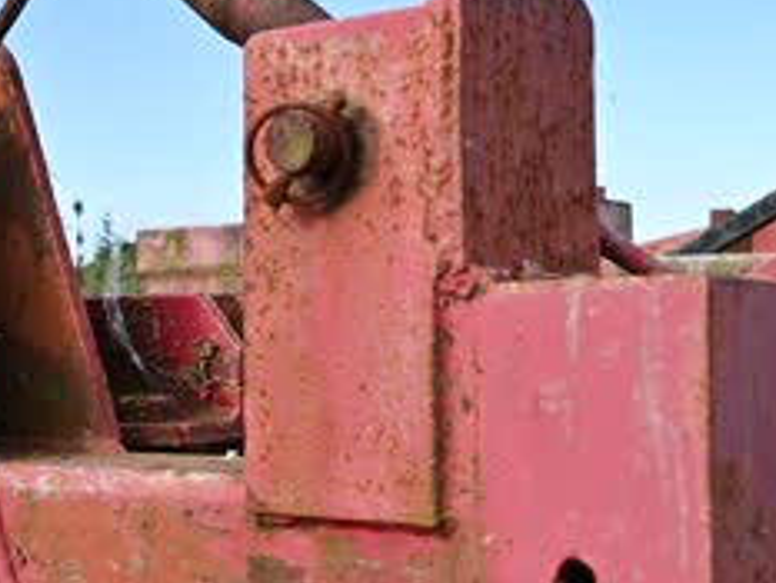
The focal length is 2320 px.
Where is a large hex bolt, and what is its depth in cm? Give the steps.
Position in the image: (304, 154)
Edge pixels: (278, 208), (334, 98)
Apparent size = sqrt((334 - 278)^2 + (208 - 98)^2) = 123 px
True size ≈ 5.6 cm
Depth = focal length * true size / apparent size = 2320 * 5.6 / 123 = 105.6 cm
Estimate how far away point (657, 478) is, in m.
0.959
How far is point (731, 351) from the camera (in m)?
0.951
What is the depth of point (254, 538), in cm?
110.2
